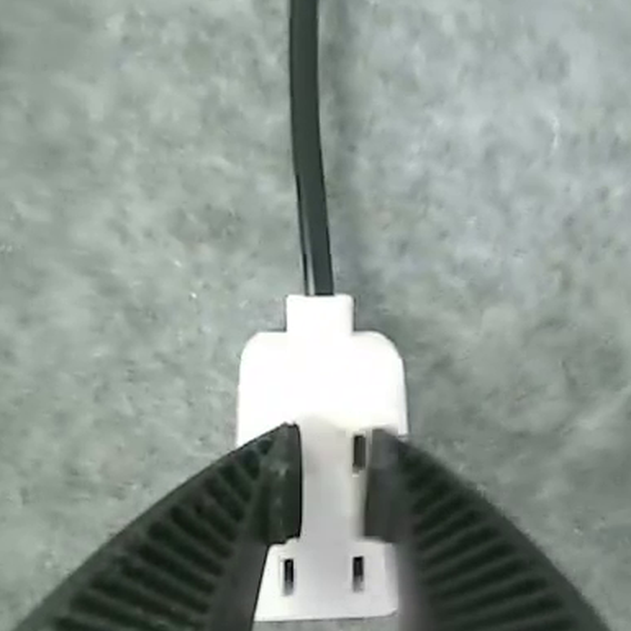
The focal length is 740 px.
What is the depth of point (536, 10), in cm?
14.4
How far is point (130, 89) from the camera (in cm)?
13.9
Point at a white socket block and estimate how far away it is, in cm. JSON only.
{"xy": [322, 377], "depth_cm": 13.3}
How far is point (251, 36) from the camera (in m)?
0.14
